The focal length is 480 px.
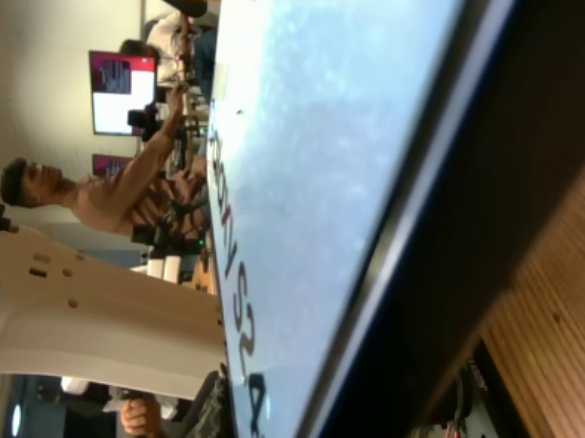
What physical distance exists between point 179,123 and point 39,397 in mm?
2817

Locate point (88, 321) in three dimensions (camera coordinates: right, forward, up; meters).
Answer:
(-0.099, 0.225, -0.050)

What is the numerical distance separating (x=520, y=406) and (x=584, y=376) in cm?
6.0

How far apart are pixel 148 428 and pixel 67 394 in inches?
8.12

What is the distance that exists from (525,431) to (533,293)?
9.5cm

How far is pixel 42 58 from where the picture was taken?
11.125 feet

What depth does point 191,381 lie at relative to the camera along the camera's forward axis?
10.24 inches

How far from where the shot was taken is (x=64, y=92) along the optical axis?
11.415ft

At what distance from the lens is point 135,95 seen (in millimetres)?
2662

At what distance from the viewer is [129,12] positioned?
11.142 feet

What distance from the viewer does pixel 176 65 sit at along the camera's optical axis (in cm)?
315.8

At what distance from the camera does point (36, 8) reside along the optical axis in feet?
10.774

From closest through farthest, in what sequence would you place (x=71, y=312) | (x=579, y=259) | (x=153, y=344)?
(x=71, y=312), (x=153, y=344), (x=579, y=259)

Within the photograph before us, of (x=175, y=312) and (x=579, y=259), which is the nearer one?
(x=175, y=312)

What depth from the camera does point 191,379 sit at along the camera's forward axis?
10.22 inches

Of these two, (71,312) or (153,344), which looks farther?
(153,344)

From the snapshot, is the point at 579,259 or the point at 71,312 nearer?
the point at 71,312

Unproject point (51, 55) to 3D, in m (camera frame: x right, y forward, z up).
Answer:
(-1.774, 3.392, 1.203)

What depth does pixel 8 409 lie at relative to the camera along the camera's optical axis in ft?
11.930

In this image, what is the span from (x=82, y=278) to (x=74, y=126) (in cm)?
374.0

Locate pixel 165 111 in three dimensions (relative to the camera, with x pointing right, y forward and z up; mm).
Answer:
(-707, 2608, 594)

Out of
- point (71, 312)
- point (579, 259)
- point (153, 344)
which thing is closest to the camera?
point (71, 312)

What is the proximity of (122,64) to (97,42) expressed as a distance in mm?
1073
